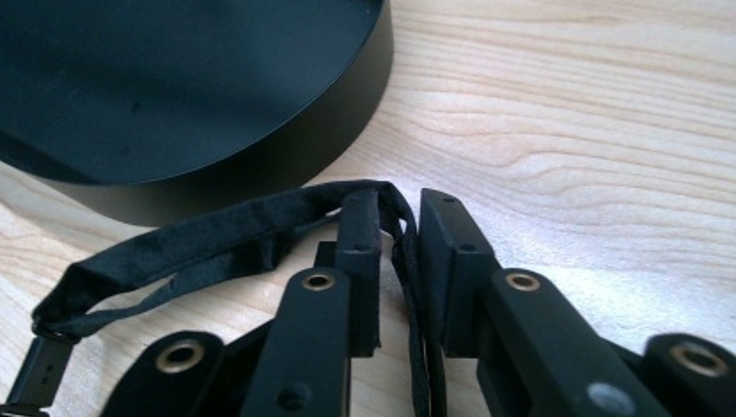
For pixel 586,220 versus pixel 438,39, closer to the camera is pixel 586,220.
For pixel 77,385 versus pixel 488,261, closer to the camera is pixel 488,261.
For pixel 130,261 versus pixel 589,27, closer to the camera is pixel 130,261.
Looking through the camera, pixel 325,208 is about 106 mm away.
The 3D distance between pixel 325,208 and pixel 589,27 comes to 127 mm.
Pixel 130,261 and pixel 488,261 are 86 mm apart.
